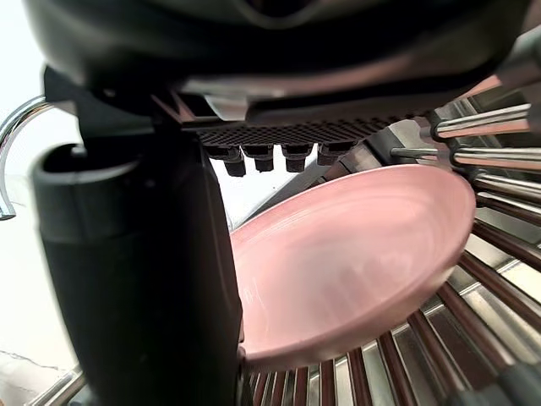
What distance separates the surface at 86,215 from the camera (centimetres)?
I'd say 4.4 cm.
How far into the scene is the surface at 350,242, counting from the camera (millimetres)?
Its depth is about 179 mm.
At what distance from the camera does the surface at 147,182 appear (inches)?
Its depth is about 1.8 in.
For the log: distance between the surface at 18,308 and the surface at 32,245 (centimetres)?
approx 16.3 cm
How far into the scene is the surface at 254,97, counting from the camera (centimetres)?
5.3 cm from the camera.
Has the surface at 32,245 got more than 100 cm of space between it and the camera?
nope
